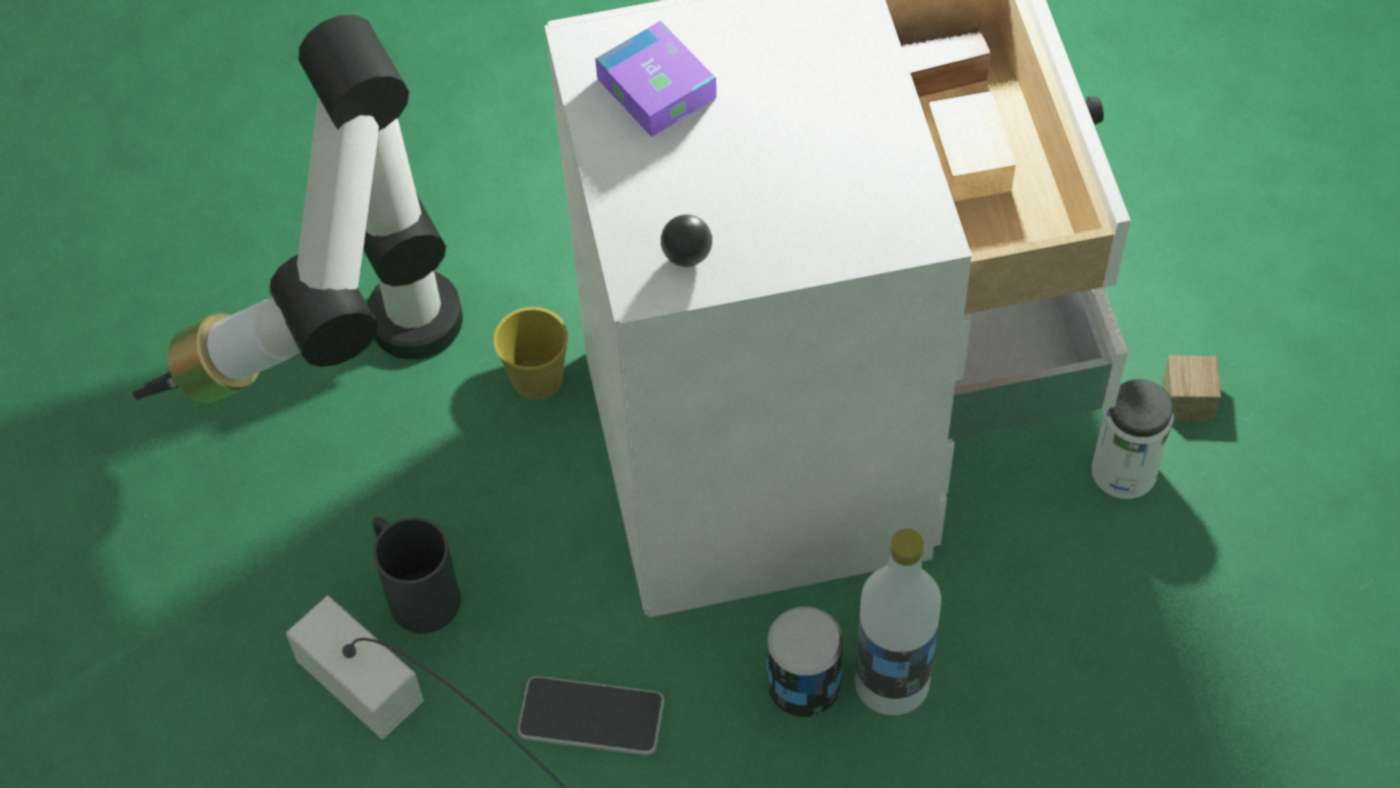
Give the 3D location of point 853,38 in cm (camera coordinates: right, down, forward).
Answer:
(13.9, -32.1, 209.0)

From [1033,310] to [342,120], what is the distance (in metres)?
0.707

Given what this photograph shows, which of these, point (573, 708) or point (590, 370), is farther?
point (590, 370)

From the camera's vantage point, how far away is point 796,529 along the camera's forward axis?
2.315m

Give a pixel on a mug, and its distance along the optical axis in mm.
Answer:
(411, 561), 2420 mm

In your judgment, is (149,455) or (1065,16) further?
(1065,16)

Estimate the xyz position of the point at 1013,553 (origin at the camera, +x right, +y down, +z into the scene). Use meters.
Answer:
(0.330, 0.168, 2.438)

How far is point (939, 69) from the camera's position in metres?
2.161

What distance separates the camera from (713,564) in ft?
7.679

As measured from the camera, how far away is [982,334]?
7.577 ft

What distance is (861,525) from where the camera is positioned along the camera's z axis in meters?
2.338

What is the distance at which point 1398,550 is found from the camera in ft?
7.969

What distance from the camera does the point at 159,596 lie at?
243.7cm

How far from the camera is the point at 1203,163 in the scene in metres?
2.699

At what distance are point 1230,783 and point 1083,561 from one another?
10.95 inches

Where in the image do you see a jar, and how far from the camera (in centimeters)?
(1133, 439), 236.4 centimeters

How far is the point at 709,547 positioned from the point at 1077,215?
0.509m

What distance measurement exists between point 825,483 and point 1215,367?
510 millimetres

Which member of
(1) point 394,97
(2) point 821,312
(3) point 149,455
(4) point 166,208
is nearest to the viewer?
(2) point 821,312
